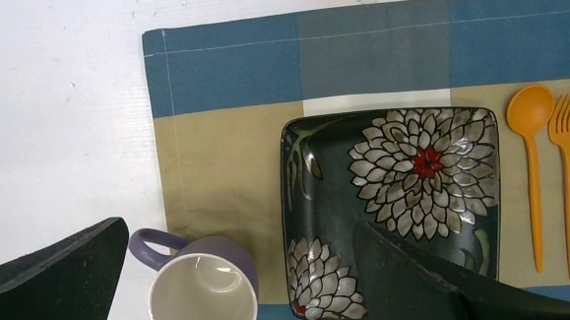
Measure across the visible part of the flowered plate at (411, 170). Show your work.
True span: about 19.3 cm
Opposite edges: (282, 218), (498, 208)
Apparent span = sqrt((498 - 282)^2 + (218 - 208)^2) = 216 px
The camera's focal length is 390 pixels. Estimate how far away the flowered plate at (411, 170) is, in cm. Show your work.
Distance = focal length * true span / apparent span = 390 * 19.3 / 216 = 34.8 cm
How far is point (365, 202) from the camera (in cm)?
36.1
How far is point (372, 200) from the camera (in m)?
0.361
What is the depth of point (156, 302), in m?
0.290
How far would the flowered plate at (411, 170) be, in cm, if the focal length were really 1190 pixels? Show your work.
Distance = focal length * true span / apparent span = 1190 * 19.3 / 216 = 106.3 cm
